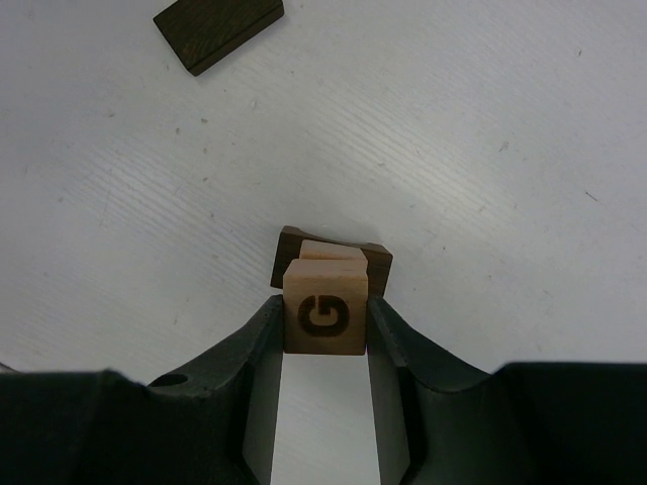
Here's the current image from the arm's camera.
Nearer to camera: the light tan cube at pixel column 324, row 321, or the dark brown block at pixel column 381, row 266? The light tan cube is closer.
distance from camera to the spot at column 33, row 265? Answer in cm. Close to 21.5 cm.
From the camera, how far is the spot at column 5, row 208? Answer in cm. Around 20.9 cm.
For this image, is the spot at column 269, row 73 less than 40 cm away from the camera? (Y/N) Y.
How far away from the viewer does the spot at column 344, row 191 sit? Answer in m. Looks like 0.214 m.
